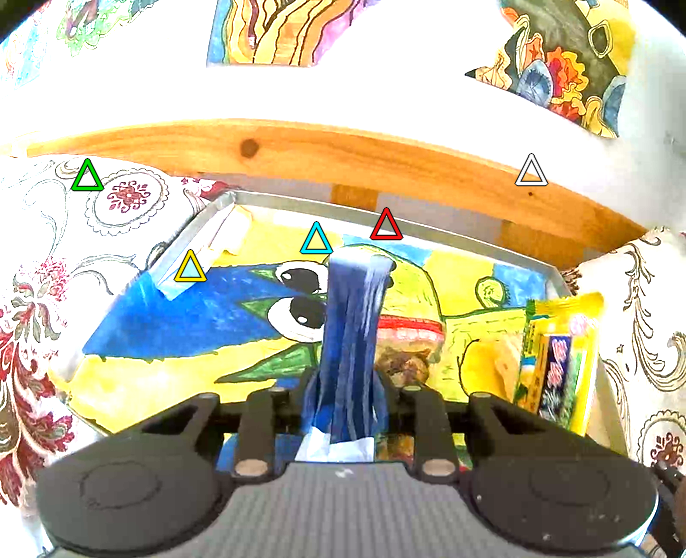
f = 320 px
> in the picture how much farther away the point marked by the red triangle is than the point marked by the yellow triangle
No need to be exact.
0.07 metres
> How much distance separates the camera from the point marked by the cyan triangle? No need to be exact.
0.30 metres
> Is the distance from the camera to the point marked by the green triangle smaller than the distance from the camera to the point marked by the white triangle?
Yes
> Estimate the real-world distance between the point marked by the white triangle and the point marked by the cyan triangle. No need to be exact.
0.28 metres
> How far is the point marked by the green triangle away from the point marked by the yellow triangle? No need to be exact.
0.13 metres
